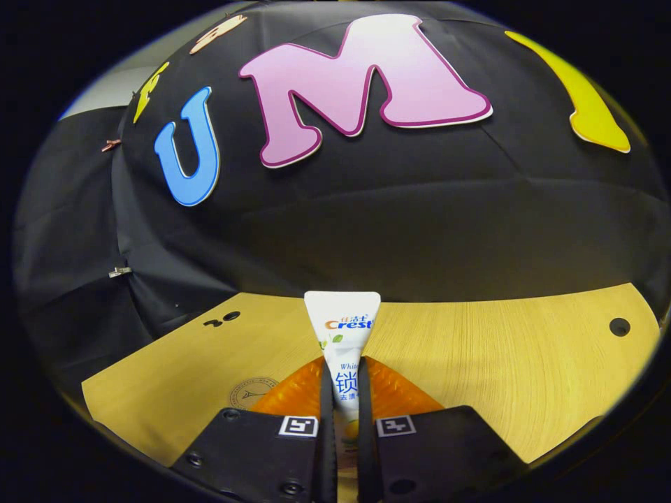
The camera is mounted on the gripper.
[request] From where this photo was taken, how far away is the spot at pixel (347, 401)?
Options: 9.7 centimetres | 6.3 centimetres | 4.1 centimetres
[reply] 9.7 centimetres
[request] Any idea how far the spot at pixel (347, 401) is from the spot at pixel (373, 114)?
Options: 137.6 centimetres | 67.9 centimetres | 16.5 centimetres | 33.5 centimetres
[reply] 33.5 centimetres
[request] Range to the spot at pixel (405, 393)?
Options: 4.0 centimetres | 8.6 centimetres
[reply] 8.6 centimetres
